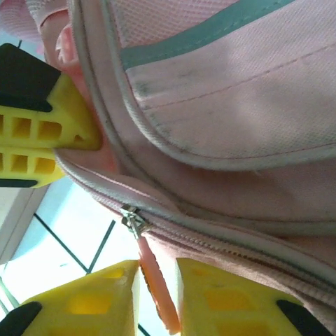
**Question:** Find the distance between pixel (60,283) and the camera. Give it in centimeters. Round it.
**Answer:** 25cm

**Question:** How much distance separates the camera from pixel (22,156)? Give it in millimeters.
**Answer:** 131mm

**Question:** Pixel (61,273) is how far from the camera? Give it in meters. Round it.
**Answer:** 0.25m

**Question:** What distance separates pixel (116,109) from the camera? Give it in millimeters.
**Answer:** 128mm

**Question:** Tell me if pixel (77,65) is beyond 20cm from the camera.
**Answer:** no

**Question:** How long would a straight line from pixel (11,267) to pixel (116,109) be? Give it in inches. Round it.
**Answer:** 10in

